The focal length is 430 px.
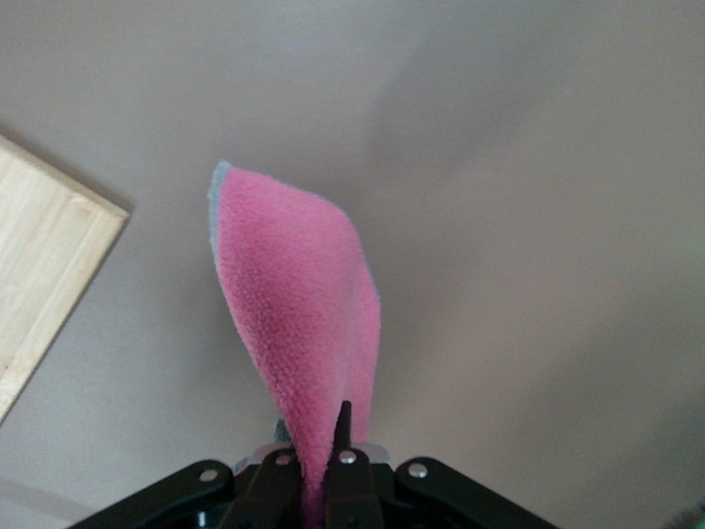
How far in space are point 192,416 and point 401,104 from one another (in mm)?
376

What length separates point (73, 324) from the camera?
39.1 cm

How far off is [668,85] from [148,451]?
0.618 meters

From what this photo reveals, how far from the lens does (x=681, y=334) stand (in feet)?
1.561

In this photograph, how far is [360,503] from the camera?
0.299ft

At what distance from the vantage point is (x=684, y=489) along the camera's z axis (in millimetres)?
608

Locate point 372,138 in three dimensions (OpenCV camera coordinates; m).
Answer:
(0.014, -0.105, 0.350)

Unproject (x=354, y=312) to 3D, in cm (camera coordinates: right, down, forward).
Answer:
(0.0, 1.6, 15.0)

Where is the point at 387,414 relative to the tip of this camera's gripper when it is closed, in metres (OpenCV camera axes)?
(0.047, 0.108, 0.316)

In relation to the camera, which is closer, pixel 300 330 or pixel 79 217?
pixel 300 330

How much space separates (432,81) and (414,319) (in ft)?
0.724

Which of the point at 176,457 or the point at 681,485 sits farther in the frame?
the point at 681,485

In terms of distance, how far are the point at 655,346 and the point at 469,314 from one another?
0.768 ft

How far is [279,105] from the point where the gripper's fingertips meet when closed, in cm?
25.5

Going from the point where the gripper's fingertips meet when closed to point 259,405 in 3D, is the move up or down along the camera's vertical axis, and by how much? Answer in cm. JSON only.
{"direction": "down", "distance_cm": 8.9}

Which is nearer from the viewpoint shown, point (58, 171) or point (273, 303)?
point (273, 303)

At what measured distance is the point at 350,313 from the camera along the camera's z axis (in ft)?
0.480

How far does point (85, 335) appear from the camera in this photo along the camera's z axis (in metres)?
0.397

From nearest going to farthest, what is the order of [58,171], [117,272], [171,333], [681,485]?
[58,171]
[117,272]
[171,333]
[681,485]

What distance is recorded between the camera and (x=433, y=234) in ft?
1.288

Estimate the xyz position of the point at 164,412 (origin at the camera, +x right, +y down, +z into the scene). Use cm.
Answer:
(-20.1, 15.5, 44.7)

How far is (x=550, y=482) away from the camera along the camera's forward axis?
1.861 ft

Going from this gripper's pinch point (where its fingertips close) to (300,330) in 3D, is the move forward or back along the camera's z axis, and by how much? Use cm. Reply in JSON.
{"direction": "back", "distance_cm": 3.6}

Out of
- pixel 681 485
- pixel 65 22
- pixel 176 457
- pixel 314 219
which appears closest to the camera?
pixel 314 219

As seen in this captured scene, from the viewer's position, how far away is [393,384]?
1.516 feet

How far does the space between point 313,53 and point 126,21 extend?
0.133 meters

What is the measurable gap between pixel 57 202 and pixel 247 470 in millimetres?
311
